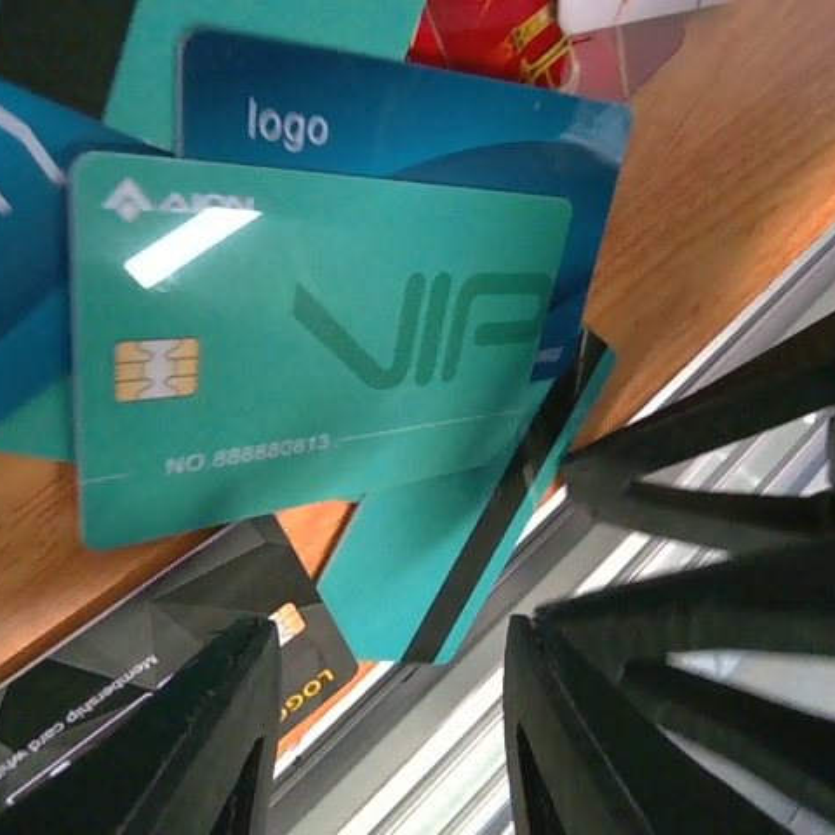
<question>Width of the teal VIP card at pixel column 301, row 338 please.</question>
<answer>About 5.4 centimetres</answer>
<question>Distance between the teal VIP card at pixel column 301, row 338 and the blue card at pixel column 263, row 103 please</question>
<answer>About 3.3 centimetres</answer>
